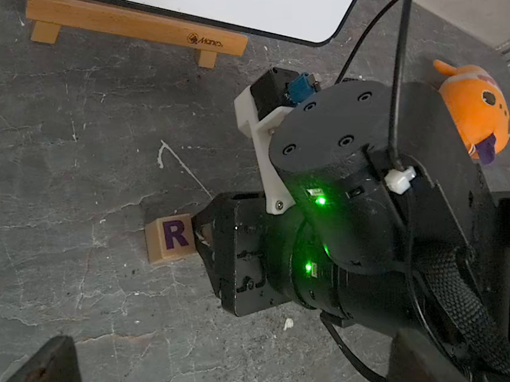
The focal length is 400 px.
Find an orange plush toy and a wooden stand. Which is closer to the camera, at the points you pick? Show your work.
Orange plush toy: pixel (471, 92), depth ~ 54.9 cm
Wooden stand: pixel (52, 10), depth ~ 30.0 cm
Compare the depths: 30.0 < 54.9
Closer to the camera: wooden stand
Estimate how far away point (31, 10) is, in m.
0.29
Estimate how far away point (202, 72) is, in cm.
41.7
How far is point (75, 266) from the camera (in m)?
0.30
